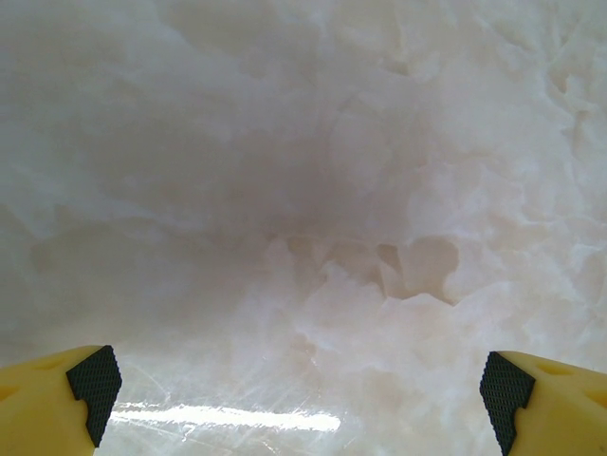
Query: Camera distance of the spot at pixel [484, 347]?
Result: Approximately 16.5 centimeters.
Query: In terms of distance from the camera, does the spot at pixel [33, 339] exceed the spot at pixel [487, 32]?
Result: No.
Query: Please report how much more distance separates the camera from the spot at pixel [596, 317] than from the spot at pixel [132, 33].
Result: Approximately 8.2 centimeters.
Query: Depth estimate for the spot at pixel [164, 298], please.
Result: Approximately 11.7 centimeters.
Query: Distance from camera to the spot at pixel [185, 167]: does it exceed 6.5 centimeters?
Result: Yes.
